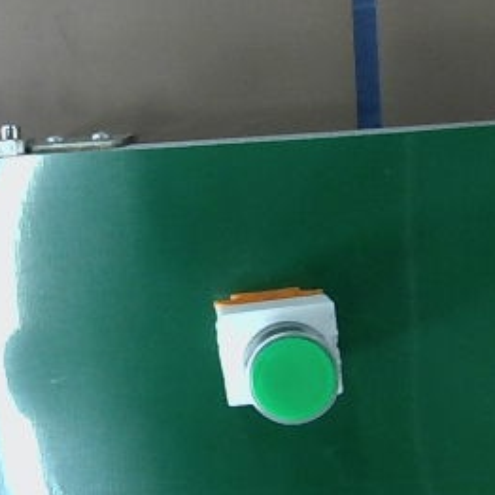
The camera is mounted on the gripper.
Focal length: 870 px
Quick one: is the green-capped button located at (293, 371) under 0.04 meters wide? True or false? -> true
